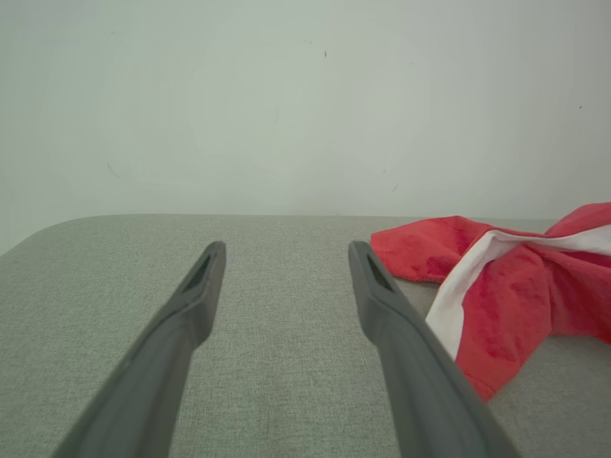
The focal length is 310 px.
- Checking: how far is point (369, 324) from my camera right now, in cm? Digits only.
= 9
- If you stretched a string from point (369, 324) straight to point (139, 323), how long would it be, in cm? Digits only.
= 23
- Where along the depth axis is point (250, 33), counting from the camera, in cm? Digits only.
= 48
- I need to know: is point (538, 56) over 100 centimeters from the camera?
= no
- quick q: point (436, 145) under 34 centimeters from the cam?
= no
- Point (139, 323) and point (352, 173): which is further from the camera?
= point (352, 173)
